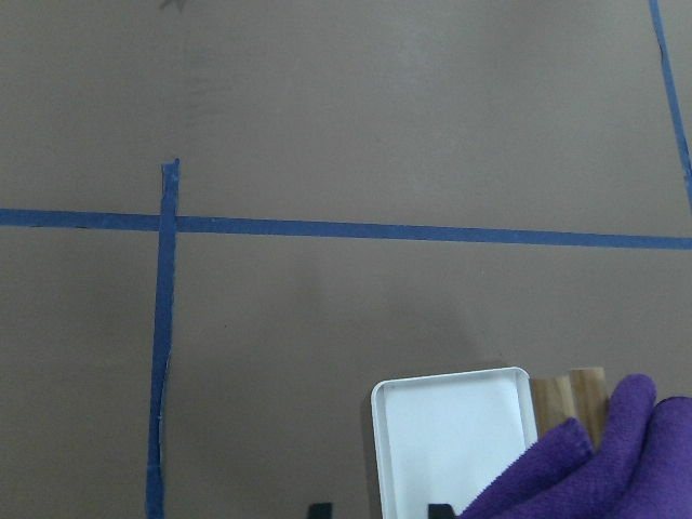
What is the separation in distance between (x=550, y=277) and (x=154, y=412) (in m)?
0.274

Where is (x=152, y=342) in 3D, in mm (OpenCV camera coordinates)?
(-110, 45, 287)

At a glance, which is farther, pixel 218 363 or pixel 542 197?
pixel 542 197

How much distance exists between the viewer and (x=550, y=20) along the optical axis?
1.347 feet

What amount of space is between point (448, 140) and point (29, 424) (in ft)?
1.024

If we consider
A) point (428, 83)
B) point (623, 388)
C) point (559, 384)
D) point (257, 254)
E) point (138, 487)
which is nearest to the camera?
point (559, 384)

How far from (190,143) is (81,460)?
7.55 inches

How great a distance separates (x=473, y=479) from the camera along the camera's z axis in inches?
12.24

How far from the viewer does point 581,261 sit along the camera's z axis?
367 mm

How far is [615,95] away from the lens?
40.9 cm

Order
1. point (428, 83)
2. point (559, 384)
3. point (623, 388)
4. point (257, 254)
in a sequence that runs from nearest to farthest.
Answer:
point (559, 384)
point (623, 388)
point (257, 254)
point (428, 83)

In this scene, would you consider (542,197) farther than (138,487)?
Yes

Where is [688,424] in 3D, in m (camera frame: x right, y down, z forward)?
(0.129, 0.061, 0.189)

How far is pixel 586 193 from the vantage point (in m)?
0.381

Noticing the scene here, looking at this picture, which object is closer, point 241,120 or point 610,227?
point 241,120

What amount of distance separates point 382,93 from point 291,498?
0.887ft

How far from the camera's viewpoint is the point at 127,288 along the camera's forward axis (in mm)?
290

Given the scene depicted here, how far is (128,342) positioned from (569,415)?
0.747ft

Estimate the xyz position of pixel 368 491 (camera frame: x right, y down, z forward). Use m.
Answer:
(0.013, 0.135, 0.296)

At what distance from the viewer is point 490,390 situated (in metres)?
0.326

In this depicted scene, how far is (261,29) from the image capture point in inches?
13.61

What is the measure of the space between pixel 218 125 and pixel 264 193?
5.3cm

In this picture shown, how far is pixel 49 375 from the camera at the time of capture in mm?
271
